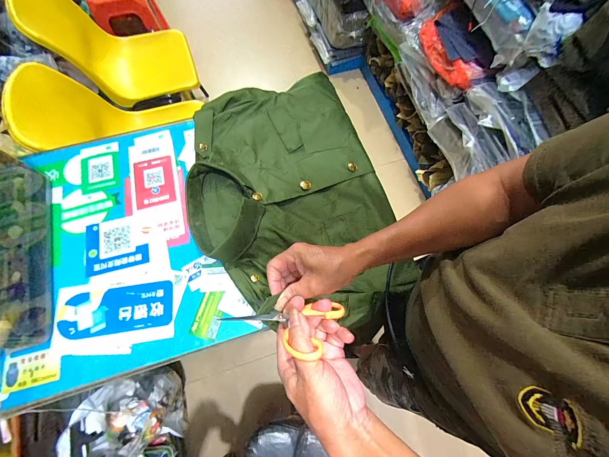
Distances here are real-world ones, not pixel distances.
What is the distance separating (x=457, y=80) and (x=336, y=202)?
86.8cm

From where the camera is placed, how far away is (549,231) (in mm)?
224

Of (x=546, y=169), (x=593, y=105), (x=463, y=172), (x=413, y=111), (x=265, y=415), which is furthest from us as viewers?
(x=413, y=111)

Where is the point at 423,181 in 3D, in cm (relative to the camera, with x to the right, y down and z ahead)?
(64.9, -25.5, 141.3)

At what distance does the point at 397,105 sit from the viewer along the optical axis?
1.441 meters

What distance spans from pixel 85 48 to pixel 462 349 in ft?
5.775

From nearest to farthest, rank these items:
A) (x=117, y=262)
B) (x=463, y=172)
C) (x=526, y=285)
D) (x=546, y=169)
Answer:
(x=526, y=285) < (x=546, y=169) < (x=117, y=262) < (x=463, y=172)

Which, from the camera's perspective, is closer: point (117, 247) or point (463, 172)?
point (117, 247)

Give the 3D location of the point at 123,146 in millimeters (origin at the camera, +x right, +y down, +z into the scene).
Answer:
(-421, -191, 600)

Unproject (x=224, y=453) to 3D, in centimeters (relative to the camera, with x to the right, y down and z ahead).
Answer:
(-33.8, 94.5, 108.6)

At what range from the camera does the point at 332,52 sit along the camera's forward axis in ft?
5.517

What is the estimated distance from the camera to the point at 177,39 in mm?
1276

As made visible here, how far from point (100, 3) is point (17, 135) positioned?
1257 millimetres

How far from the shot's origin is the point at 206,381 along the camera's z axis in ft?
3.832

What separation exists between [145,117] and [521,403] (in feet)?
4.445

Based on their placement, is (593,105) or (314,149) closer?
(314,149)

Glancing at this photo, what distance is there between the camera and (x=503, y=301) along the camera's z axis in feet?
0.802

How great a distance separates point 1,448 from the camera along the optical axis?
628 millimetres

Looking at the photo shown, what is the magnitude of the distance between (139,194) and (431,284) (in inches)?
23.18

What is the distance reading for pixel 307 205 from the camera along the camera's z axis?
0.533 m

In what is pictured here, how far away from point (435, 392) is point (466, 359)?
6.84 inches

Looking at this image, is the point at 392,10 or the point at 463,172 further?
the point at 392,10

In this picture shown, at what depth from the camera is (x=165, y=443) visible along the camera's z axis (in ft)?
3.077
